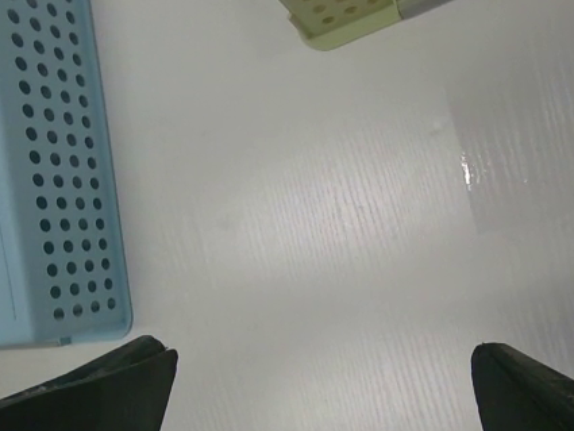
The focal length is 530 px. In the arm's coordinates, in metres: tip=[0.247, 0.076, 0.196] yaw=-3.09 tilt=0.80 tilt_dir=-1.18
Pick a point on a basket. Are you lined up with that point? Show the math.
Basket: pixel (12, 261)
Going straight down, the gripper lands at: (425, 279)
Offset right in the image ≈ -0.245 m
Offset up in the image ≈ 0.010 m
Image right, in the arm's axes = (cos(yaw), sin(yaw)) = (cos(-3.09), sin(-3.09)) = (-0.999, -0.052)
Image up, in the arm's axes = (-sin(yaw), cos(yaw)) = (0.052, -0.999)
Move = offset right · image right + offset up · image up = -0.245 · (-0.999, -0.052) + 0.010 · (0.052, -0.999) = (0.245, 0.003) m
Target = tip + move = (0.247, 0.076) + (0.245, 0.003) = (0.492, 0.079) m
Distance to move = √(0.245² + 0.003²) = 0.245 m
Lined up (within 0.02 m)? 0.245 ≥ 0.02, so no
